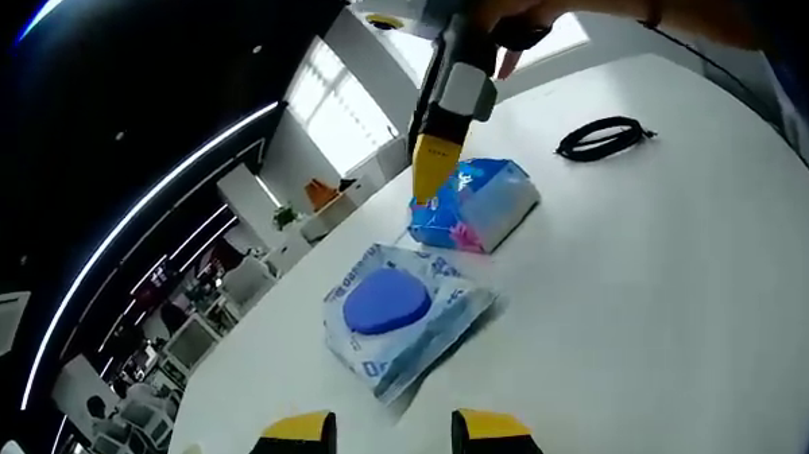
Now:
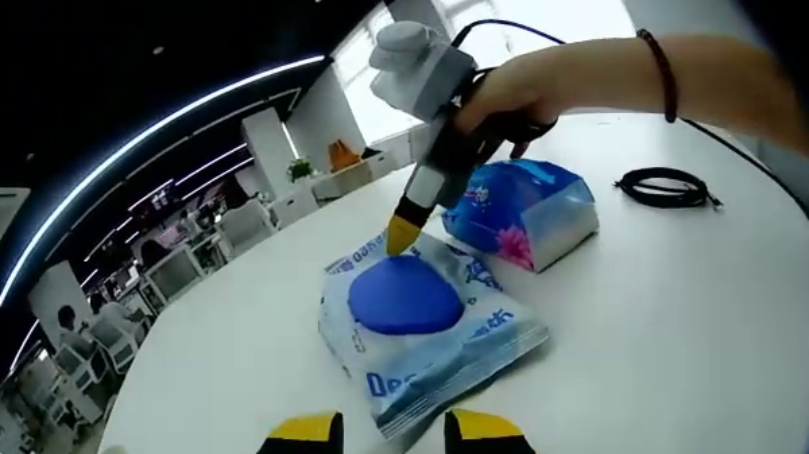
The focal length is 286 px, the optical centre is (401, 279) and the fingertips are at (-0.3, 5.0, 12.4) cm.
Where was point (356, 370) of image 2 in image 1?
[357, 363]
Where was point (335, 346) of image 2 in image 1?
[341, 353]
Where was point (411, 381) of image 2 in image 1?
[394, 358]
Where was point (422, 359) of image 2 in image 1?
[403, 342]
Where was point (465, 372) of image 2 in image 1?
[435, 343]
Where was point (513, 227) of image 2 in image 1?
[458, 222]
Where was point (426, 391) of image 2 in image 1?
[408, 364]
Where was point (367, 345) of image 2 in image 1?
[362, 344]
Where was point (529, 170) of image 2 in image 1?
[462, 171]
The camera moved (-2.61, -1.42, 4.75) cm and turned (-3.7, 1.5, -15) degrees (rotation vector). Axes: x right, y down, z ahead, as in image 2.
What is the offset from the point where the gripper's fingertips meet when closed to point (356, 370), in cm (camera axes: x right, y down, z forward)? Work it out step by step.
Match in image 1: (357, 363)
Lens distortion: small
Corrected for the turn = (357, 363) rotated by (3.7, -1.5, 15) degrees = (332, 329)
Parallax in y = 329 − 370 = -41 px
Pixels from centre = 329 − 279 = 50 px
Depth = (focal length × move down − pixels from centre × move ahead) ÷ parallax = (286 × (-1.42) − 50 × 4.75) ÷ (-41) = (-406.12 − 237.5) ÷ (-41) = -643.62 ÷ (-41) = 15.7 cm
Right of the camera ≈ -2.6 cm
Down from the camera ≈ 5.2 cm
From the fingertips = (right, down, depth) − fingertips = (-2.6, 5.2, 15.7) − (-0.3, 5.0, 12.4) = (-2.3, 0.2, 3.3) cm
Would the fingertips close on that exact spot? no
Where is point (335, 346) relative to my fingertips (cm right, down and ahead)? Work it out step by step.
Match in image 1: (341, 353)
Lens distortion: small
Corrected for the turn = (341, 353) rotated by (3.7, -1.5, 15) degrees = (319, 315)
Parallax in y = 315 − 346 = -31 px
Pixels from centre = 315 − 279 = 36 px
Depth = (focal length × move down − pixels from centre × move ahead) ÷ parallax = (286 × (-1.42) − 36 × 4.75) ÷ (-31) = (-406.12 − 171) ÷ (-31) = -577.12 ÷ (-31) = 18.6 cm
Right of the camera ≈ -4.5 cm
Down from the camera ≈ 4.6 cm
From the fingertips = (right, down, depth) − fingertips = (-4.5, 4.6, 18.6) − (-0.3, 5.0, 12.4) = (-4.2, -0.4, 6.2) cm
Would the fingertips close on that exact spot? no
